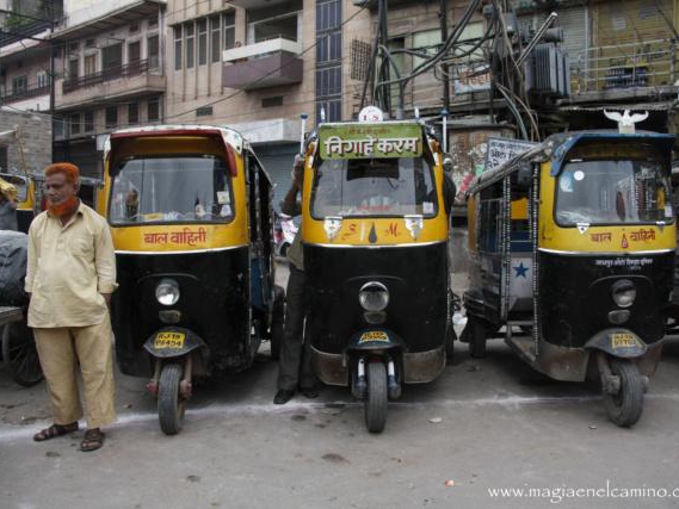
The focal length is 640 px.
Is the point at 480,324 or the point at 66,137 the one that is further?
the point at 66,137

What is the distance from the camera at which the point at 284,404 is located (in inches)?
223

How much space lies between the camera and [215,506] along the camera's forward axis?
3741mm

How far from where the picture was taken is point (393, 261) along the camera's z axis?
5021 millimetres

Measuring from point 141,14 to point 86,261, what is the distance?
2694 centimetres

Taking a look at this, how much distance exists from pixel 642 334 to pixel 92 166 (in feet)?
100

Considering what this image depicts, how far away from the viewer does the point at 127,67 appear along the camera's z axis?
29081 mm

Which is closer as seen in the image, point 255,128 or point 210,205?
point 210,205

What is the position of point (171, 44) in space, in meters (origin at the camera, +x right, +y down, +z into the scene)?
(-7.18, -8.97, 27.24)

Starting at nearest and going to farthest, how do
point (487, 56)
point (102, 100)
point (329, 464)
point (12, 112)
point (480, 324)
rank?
point (329, 464), point (480, 324), point (487, 56), point (12, 112), point (102, 100)

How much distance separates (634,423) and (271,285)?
12.5ft

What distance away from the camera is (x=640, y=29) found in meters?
14.7

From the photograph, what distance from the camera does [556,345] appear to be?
531cm

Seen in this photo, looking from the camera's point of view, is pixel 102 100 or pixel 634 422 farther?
pixel 102 100

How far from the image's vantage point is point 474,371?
6.81 meters

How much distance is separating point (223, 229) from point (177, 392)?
133 cm

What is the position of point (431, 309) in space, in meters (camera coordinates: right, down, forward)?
(0.75, 0.45, 5.16)

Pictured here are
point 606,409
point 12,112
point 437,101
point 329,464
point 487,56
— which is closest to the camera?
point 329,464

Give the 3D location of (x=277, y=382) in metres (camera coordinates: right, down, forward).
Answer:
(-0.58, 1.20, 5.98)

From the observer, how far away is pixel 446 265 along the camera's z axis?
538 centimetres

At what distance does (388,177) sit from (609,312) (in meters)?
2.11

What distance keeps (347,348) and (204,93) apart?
23.1m

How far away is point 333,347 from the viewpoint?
5.19 meters
